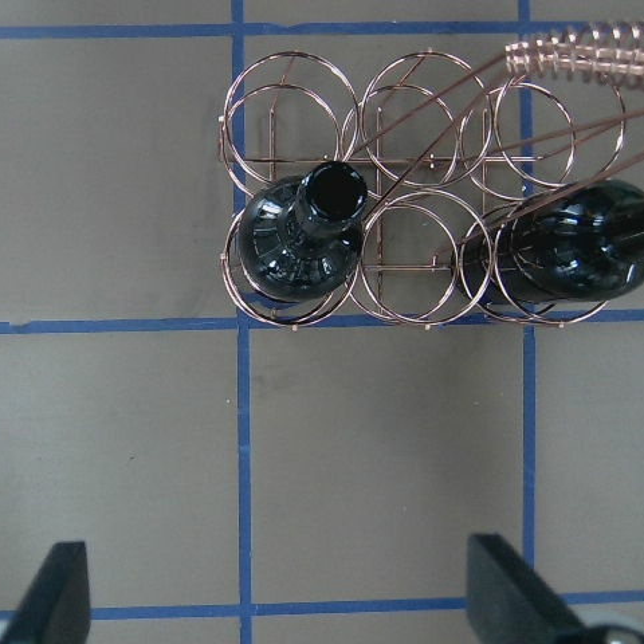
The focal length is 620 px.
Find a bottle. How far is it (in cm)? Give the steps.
Location: (306, 260)
Edges: (286, 177), (330, 291)
Size in the image = √((330 − 286)² + (291 − 177)²) = 122 px
Real size ≈ 6.8 cm
Depth = focal length × real size / size in the image = 620 × 6.8 / 122 = 34.6 cm
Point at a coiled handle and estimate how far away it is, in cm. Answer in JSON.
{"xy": [607, 52], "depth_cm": 18.7}
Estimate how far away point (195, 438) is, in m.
0.51
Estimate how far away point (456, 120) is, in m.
0.50
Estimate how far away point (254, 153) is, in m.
0.51
